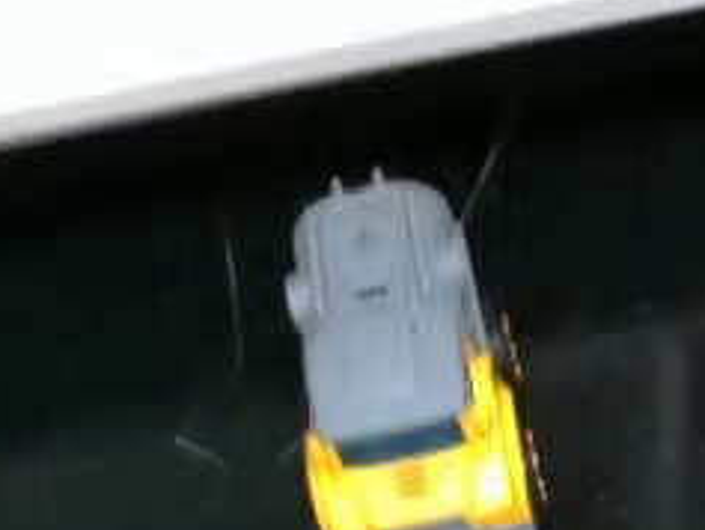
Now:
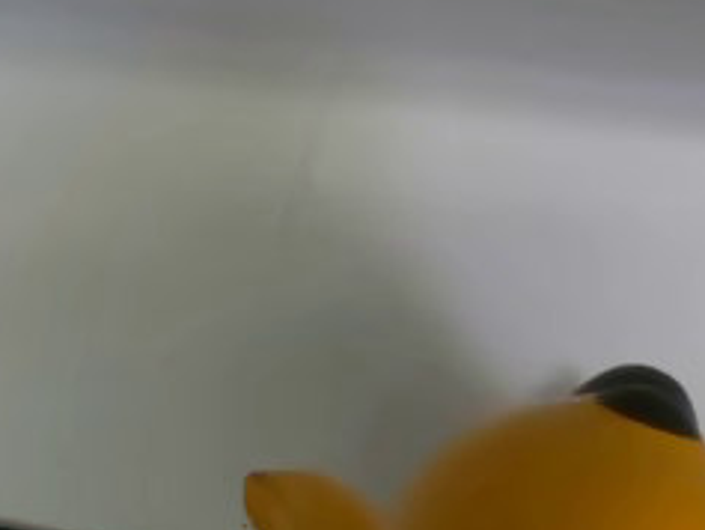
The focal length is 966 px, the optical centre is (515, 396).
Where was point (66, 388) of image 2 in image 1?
out of view
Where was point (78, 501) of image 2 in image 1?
out of view
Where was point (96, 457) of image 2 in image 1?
out of view
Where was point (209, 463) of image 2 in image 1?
out of view
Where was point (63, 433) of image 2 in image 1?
out of view
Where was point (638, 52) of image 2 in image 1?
out of view
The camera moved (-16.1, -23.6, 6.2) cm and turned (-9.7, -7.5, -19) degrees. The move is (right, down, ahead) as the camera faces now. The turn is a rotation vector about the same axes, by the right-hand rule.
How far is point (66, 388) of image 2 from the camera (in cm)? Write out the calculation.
Match in image 1: out of view, so can't triangulate
Estimated depth ≈ 25.3 cm
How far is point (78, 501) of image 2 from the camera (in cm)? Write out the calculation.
Match in image 1: out of view, so can't triangulate
Estimated depth ≈ 23.9 cm
